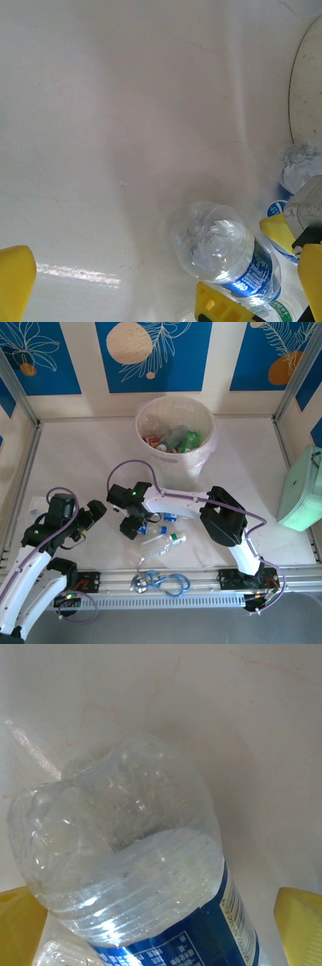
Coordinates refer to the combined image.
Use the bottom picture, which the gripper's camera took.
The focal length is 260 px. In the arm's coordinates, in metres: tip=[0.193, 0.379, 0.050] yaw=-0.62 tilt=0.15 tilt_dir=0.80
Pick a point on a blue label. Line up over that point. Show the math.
Blue label: at (206, 934)
Going straight down, the gripper lands at: (161, 899)
Gap right in the picture: about 0.013 m
Gap up in the picture: about 0.001 m
Picture right, in the arm's axes = (cos(yaw), sin(yaw)) = (cos(-0.62), sin(-0.62)) = (0.814, -0.581)
Picture up, in the arm's axes = (-sin(yaw), cos(yaw)) = (0.581, 0.814)
Move = gap right * picture right + gap up * picture up = 0.013 * (0.814, -0.581) + 0.001 * (0.581, 0.814) = (0.011, -0.007) m
Goal = tip + move = (0.193, 0.379) + (0.011, -0.007) = (0.204, 0.372) m
Length of the move = sqrt(0.011^2 + (-0.007)^2) = 0.013 m
Lined up before moving (within 0.02 m)? 0.013 < 0.02, so yes
